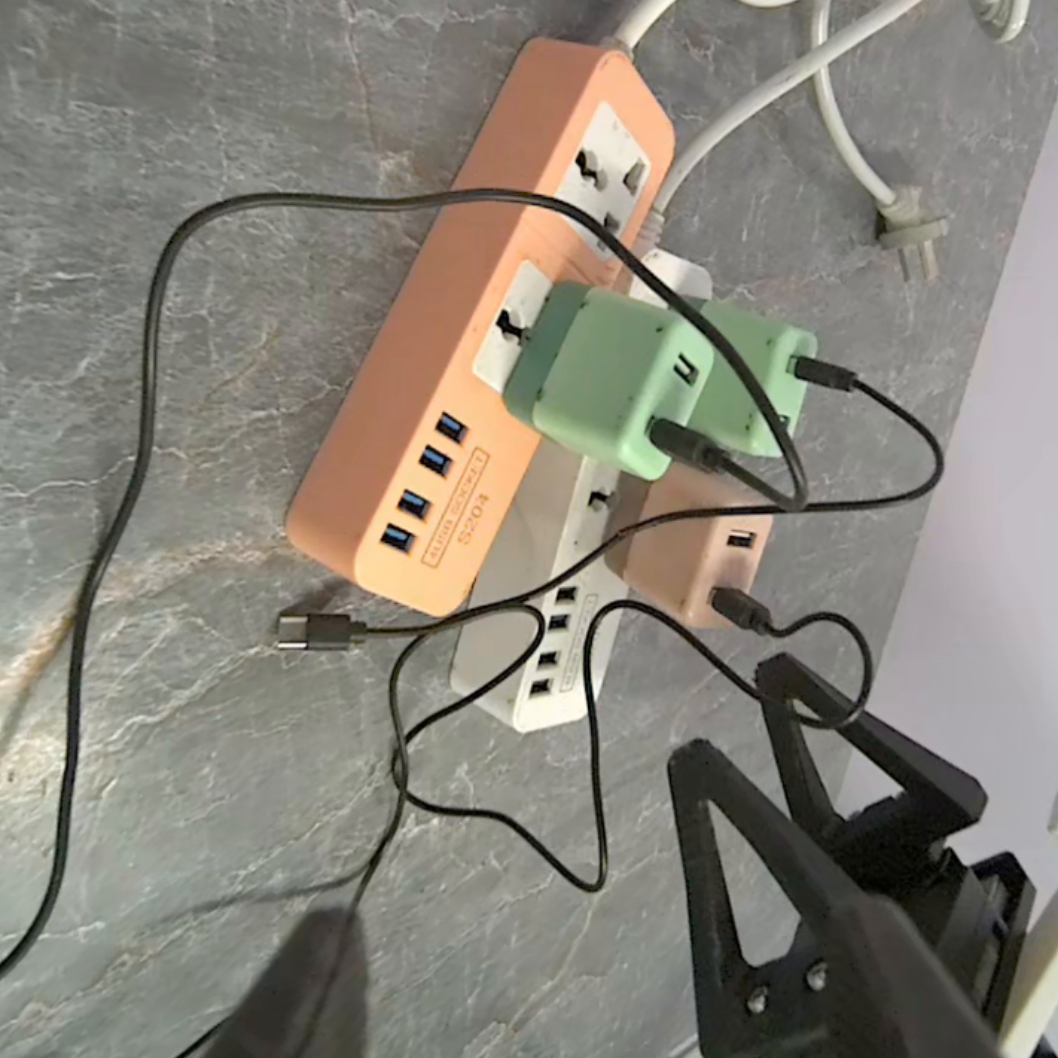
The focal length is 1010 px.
| the pale green cube-shaped adapter located at [612, 372] distance from lens | 26.8 centimeters |
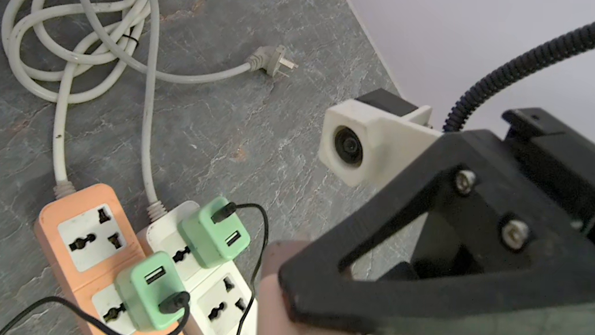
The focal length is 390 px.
| the orange power strip located at [82, 227] distance from lens | 26.6 centimeters |
